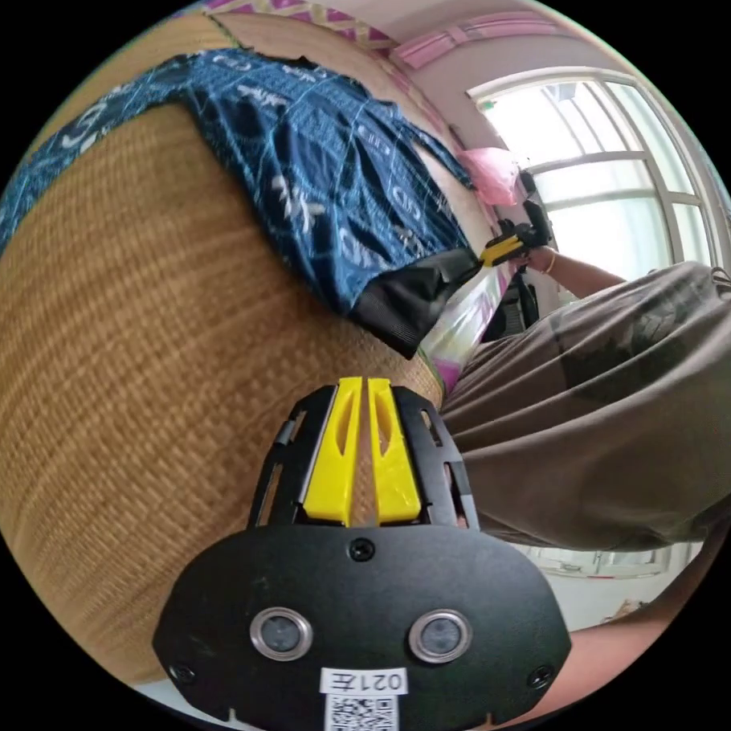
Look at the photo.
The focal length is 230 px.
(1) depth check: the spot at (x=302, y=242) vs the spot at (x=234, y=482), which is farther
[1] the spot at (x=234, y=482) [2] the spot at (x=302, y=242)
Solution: 2
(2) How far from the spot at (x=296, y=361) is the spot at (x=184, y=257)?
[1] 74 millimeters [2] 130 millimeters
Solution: 2
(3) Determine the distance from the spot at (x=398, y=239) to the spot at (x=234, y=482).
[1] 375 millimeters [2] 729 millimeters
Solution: 1
